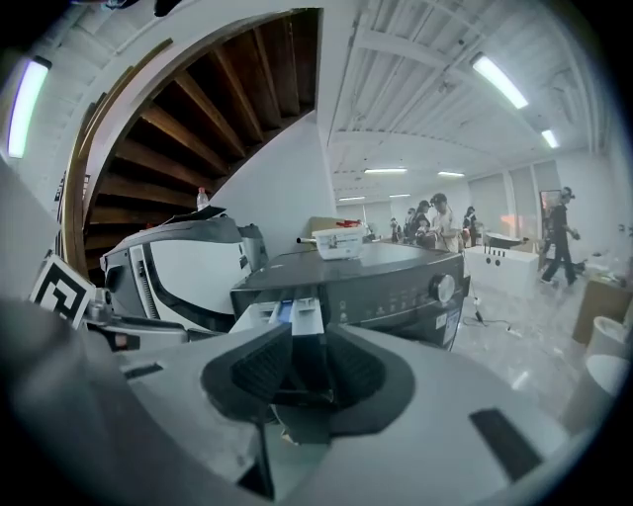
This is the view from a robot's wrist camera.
1. I'd like the distance from the camera to point (430, 188).
around 4.09m
2. Based on this photo, what's the distance between point (349, 359) and point (212, 352)?
around 0.07m
3. Depth reading at point (349, 359)?
around 0.07m
4. Depth check: is point (309, 211) in front of point (232, 325) from the camera's point of view?
no
